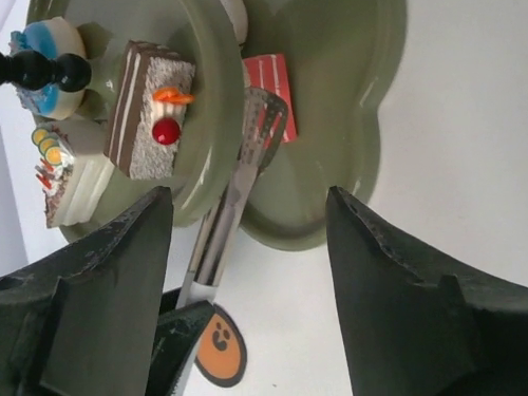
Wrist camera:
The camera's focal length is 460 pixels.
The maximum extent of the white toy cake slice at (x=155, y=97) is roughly 67 mm.
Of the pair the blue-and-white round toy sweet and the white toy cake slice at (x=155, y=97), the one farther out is the blue-and-white round toy sweet.
